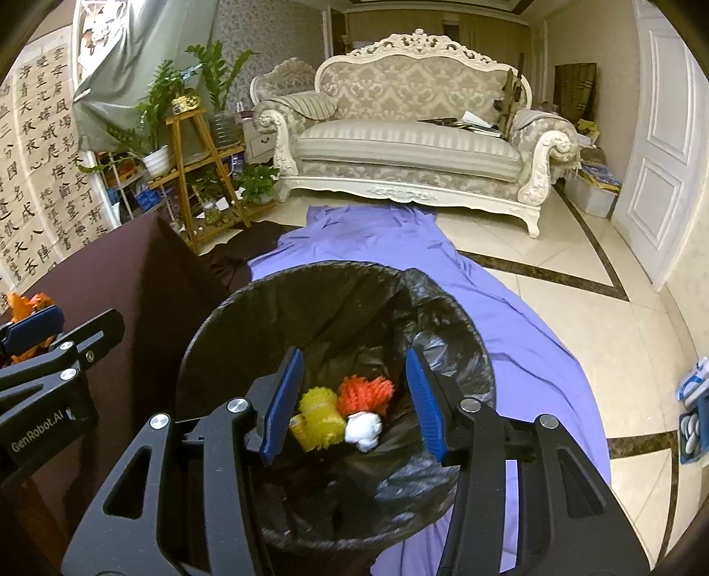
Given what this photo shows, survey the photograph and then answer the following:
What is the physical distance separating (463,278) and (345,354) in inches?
33.75

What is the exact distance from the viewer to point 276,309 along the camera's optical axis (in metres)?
0.298

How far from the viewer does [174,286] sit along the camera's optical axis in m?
0.260

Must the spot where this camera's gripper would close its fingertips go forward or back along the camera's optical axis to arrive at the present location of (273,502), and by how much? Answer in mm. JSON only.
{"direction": "forward", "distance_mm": 24}

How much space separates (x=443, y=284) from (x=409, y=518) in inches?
39.11

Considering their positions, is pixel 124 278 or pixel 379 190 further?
pixel 379 190

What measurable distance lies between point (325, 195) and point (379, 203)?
1.227 feet

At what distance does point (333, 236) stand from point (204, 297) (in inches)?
40.97

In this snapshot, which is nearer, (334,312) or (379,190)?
(334,312)

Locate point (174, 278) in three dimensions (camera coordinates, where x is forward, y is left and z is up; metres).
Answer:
(0.269, 0.212, 0.010)

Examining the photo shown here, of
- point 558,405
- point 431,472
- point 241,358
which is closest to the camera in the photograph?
point 431,472

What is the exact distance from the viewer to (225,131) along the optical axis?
1149 millimetres

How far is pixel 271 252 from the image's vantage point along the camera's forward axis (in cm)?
127.8

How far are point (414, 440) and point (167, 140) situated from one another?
5.148 feet

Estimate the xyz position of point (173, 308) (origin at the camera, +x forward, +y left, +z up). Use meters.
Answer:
(0.234, 0.186, -0.022)

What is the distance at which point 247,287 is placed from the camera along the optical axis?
0.274 metres

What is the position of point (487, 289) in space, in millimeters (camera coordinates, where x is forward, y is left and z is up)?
(1015, -530, -11)

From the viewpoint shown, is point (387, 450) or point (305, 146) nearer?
point (387, 450)

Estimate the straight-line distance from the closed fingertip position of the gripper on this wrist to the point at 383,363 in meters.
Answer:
0.220

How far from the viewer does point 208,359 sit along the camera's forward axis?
0.760 ft

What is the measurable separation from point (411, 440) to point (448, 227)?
133.9 centimetres

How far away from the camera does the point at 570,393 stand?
2.089 ft

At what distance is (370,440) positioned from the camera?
260mm

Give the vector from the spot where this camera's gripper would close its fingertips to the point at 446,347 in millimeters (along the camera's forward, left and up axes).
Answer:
(115, -84, -21)

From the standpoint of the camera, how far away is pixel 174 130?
3.024 ft

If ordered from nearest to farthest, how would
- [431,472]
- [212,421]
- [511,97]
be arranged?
1. [212,421]
2. [431,472]
3. [511,97]

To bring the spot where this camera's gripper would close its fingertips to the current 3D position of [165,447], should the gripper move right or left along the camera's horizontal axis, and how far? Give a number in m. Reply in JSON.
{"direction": "left", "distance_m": 0.052}
